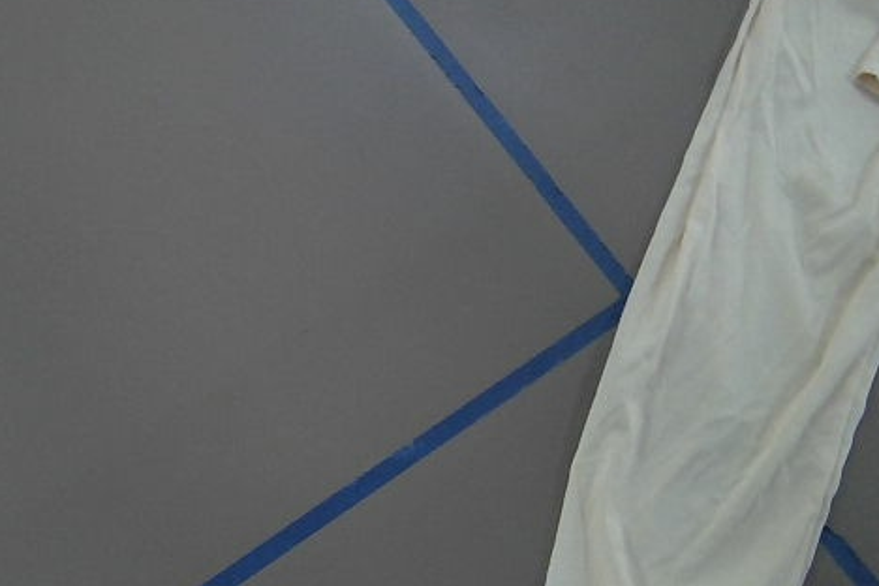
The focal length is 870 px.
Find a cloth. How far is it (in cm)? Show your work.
Location: (780, 260)
Endpoints: (614, 340), (855, 423)
Span in pixels = √((855 - 614)² + (423 - 340)²) = 255 px
Actual span ≈ 11.6 cm
Depth = focal length × actual span / span in pixels = 870 × 11.6 / 255 = 39.6 cm
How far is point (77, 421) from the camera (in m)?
0.409
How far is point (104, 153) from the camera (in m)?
0.439
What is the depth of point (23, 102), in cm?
44.7
